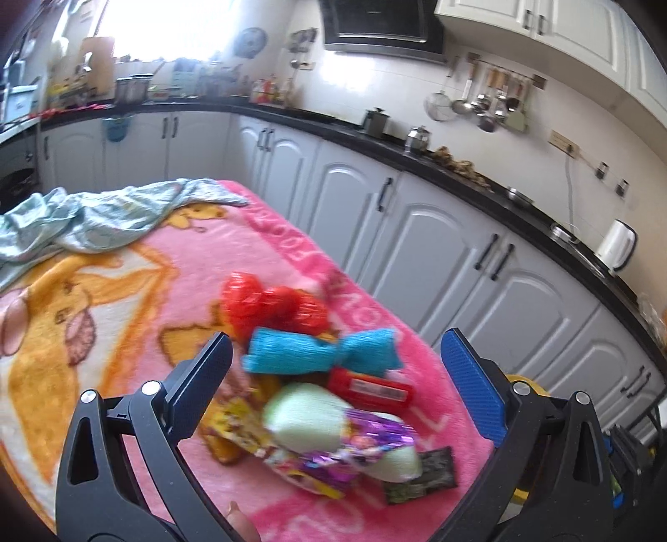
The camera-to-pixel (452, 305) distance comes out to 79.7 cm.
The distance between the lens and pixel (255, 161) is 132.3 cm.
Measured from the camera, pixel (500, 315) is 68.0 cm away.
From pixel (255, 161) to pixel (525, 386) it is 149.5 cm.
